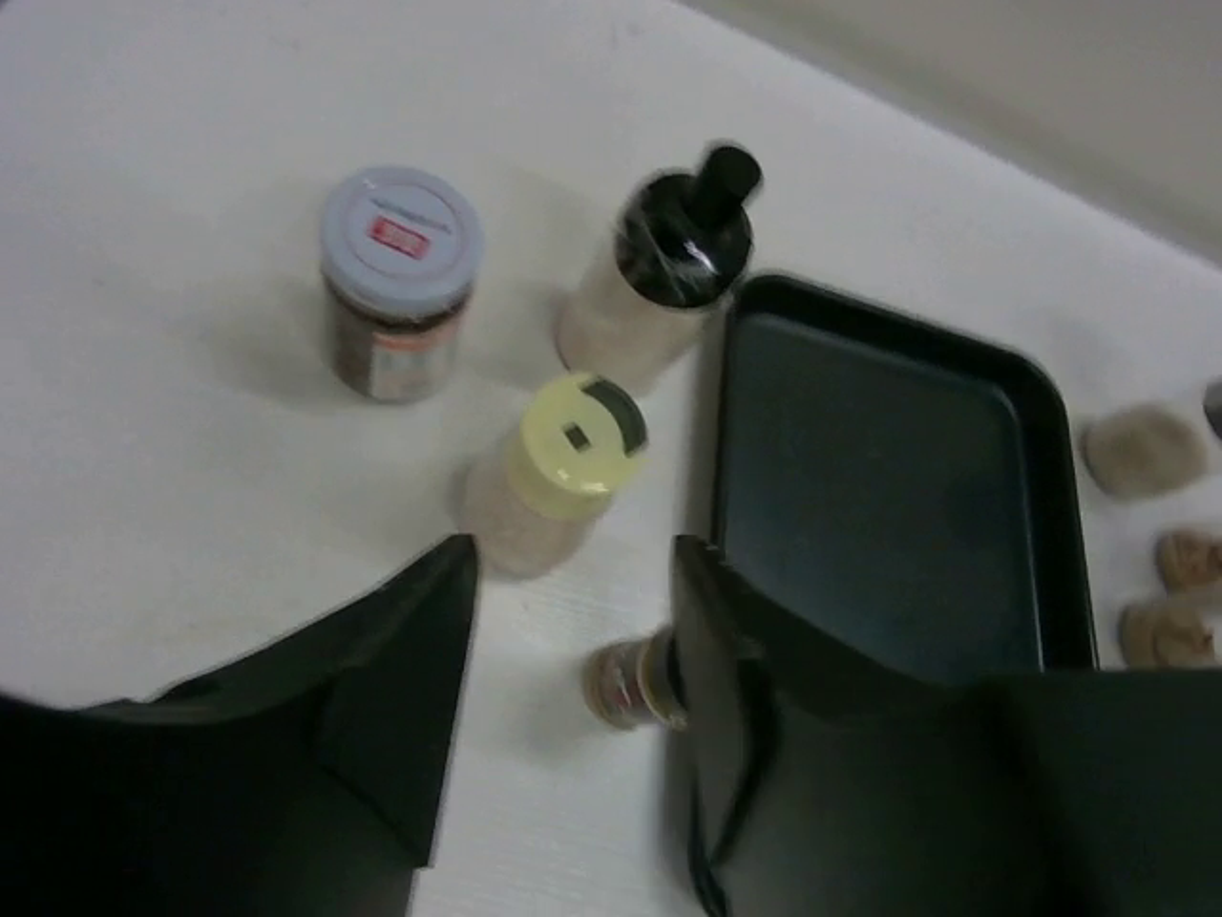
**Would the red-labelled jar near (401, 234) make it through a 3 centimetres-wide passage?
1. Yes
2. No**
2

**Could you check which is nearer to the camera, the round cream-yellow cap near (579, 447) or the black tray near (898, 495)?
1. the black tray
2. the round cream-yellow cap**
2

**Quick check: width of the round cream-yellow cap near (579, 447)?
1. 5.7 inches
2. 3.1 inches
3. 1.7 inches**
3

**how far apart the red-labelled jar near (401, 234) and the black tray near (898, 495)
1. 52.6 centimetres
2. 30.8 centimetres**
2

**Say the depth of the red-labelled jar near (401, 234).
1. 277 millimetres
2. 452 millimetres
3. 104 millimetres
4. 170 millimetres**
1

